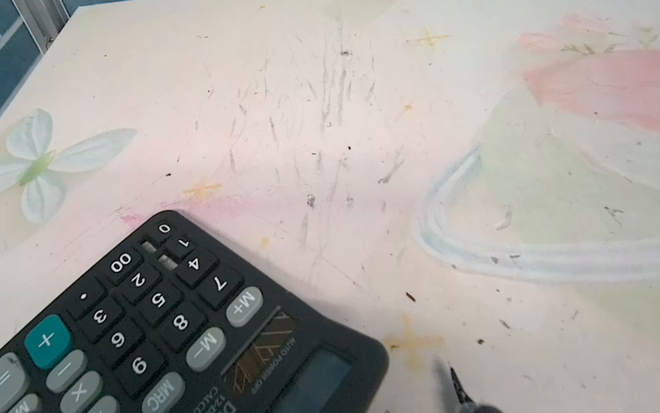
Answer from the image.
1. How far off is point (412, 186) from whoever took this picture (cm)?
Approximately 24.0 centimetres
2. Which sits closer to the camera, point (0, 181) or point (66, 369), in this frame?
Point (66, 369)
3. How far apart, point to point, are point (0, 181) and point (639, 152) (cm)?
Approximately 38.3 centimetres
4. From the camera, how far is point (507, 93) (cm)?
Approximately 28.2 centimetres
